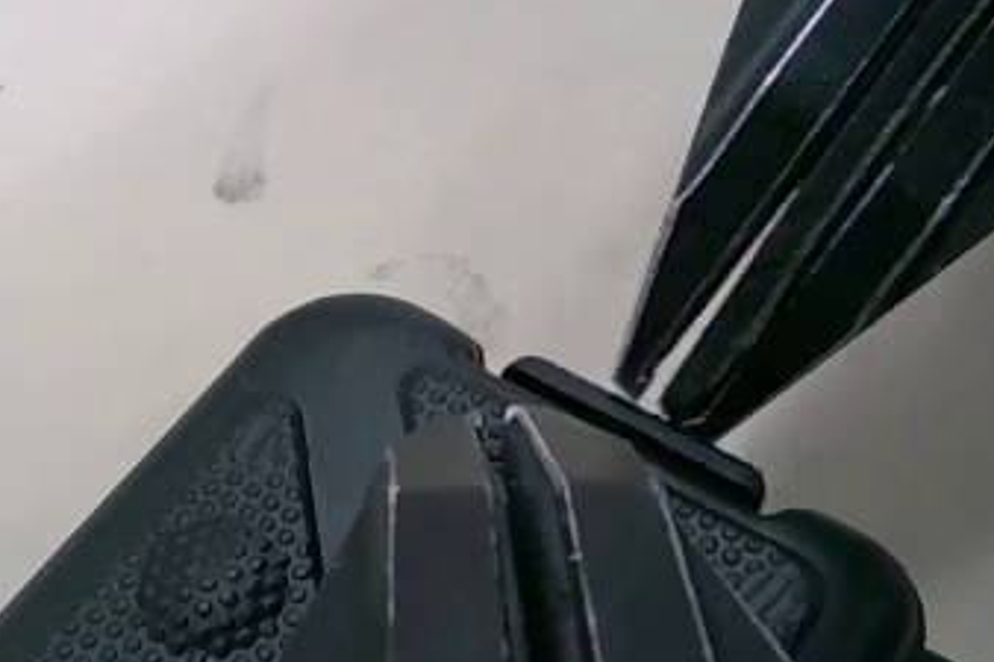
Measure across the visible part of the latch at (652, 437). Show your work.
Physical size ≈ 2.9 cm
Edge pixels: (515, 361), (762, 498)
Size in pixels = √((762 − 515)² + (498 − 361)²) = 282 px
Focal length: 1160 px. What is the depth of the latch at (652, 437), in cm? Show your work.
Depth = focal length × physical size / size in pixels = 1160 × 2.9 / 282 = 11.9 cm
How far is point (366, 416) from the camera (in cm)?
10.6
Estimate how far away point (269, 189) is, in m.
0.20
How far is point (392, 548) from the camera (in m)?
0.07
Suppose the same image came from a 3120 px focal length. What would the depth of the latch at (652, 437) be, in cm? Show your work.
Depth = focal length × physical size / size in pixels = 3120 × 2.9 / 282 = 32.1 cm
